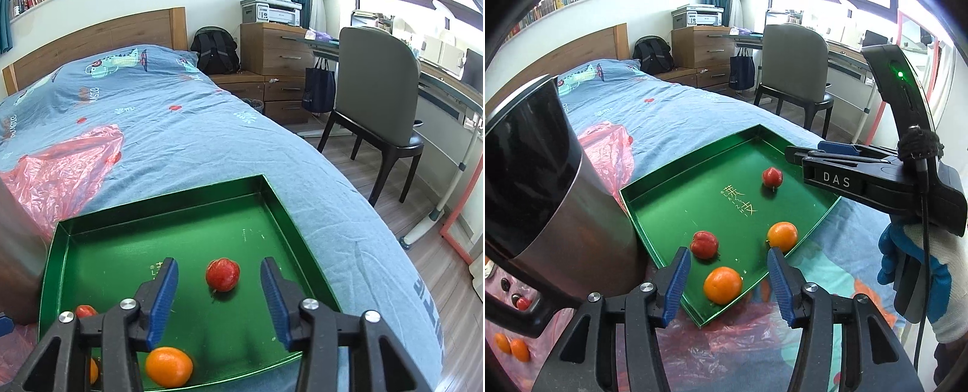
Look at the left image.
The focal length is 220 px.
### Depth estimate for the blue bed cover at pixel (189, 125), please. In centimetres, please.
~50.1 centimetres

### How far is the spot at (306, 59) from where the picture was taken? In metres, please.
~1.428 metres

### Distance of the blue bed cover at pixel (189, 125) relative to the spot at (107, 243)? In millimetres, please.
~358 millimetres

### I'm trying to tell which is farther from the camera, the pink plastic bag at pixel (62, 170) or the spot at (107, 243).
the pink plastic bag at pixel (62, 170)

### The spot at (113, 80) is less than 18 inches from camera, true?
nope

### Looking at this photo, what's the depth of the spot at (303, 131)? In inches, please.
~65.0 inches

